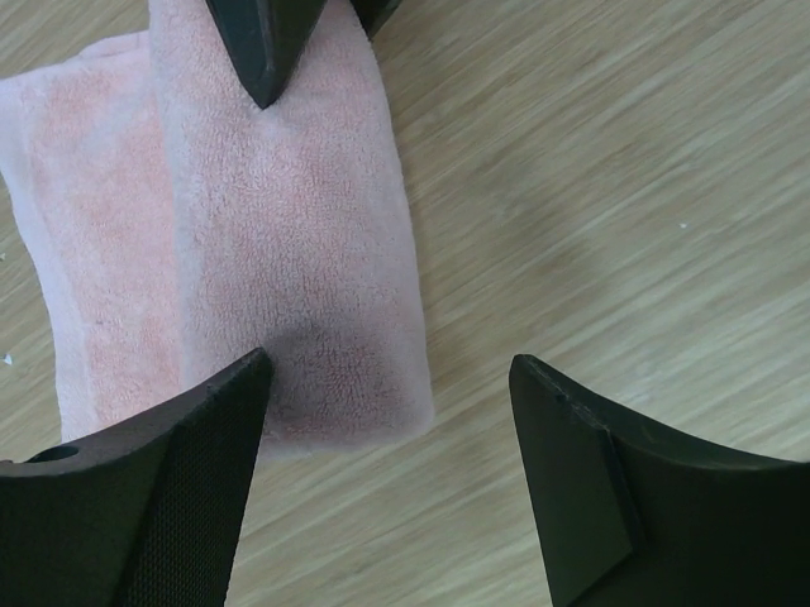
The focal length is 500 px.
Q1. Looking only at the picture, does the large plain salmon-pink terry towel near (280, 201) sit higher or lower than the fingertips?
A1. higher

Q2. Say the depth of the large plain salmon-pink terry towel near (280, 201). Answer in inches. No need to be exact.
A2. about 6 inches

